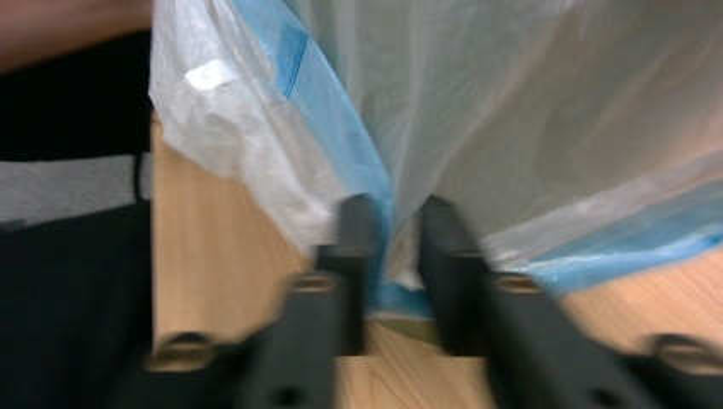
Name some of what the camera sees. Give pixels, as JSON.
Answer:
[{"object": "bag", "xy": [341, 128]}]

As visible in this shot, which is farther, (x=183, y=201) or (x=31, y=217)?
(x=31, y=217)

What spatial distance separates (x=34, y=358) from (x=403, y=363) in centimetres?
26.8

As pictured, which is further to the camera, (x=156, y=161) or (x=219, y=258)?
(x=156, y=161)

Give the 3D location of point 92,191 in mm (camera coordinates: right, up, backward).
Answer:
(-924, 42, -1269)

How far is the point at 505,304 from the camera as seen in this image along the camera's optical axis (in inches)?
2.47

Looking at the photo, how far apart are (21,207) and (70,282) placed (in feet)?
4.007

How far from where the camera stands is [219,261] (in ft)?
0.805

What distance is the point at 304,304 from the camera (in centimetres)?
6.2

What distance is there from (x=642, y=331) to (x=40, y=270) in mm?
458

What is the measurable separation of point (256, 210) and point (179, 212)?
2.30 inches

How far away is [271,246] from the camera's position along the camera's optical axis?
0.259 meters

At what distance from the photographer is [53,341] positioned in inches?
10.85

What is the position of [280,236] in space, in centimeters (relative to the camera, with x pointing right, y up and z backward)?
(-5.8, -2.3, -26.8)

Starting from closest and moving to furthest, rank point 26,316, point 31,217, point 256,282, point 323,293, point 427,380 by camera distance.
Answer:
1. point 323,293
2. point 427,380
3. point 256,282
4. point 26,316
5. point 31,217

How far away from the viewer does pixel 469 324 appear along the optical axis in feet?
0.247

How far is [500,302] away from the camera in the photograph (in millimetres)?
63

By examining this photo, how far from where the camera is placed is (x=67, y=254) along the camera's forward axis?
1.110 ft
